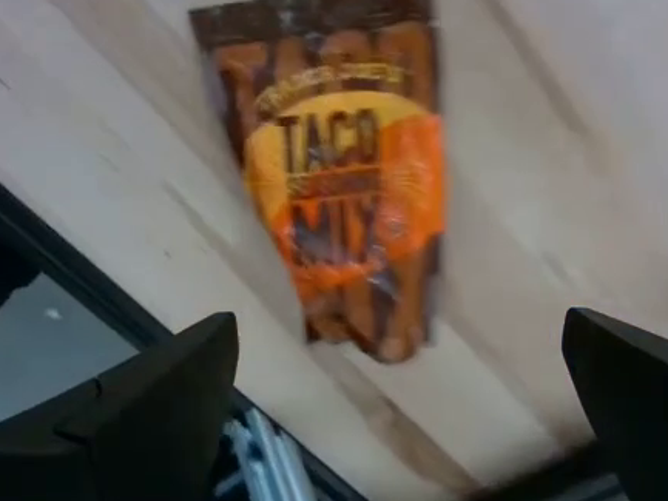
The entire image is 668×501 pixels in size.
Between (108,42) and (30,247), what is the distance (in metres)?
0.09

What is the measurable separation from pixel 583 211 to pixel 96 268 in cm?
19.4

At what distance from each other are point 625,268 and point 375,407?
121mm

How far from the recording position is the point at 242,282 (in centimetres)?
20.9

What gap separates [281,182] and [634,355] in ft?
0.40

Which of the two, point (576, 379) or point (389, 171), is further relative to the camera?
point (389, 171)

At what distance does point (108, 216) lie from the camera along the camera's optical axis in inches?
8.01

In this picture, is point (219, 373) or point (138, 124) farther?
point (138, 124)

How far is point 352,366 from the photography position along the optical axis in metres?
0.22

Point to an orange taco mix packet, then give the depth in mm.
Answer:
(344, 225), 170 mm

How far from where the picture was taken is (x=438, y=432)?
0.759ft

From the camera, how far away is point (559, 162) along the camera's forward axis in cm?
17.0

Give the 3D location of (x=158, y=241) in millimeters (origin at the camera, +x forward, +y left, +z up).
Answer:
(205, 70, 4)

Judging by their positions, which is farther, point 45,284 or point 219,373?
point 45,284

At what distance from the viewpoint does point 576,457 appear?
0.22 m

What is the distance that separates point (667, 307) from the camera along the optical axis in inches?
7.42

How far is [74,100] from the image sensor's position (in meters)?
0.18

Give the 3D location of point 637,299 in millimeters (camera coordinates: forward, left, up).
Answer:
(188, -119, -19)
